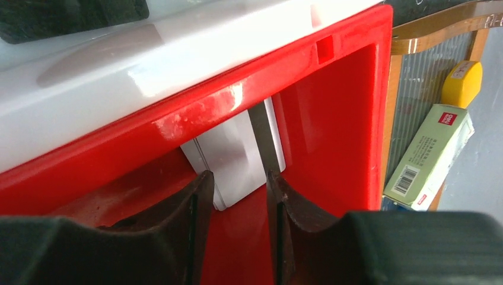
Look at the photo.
### Check whether the end effector's approach axis comes within 2in of the black credit card.
No

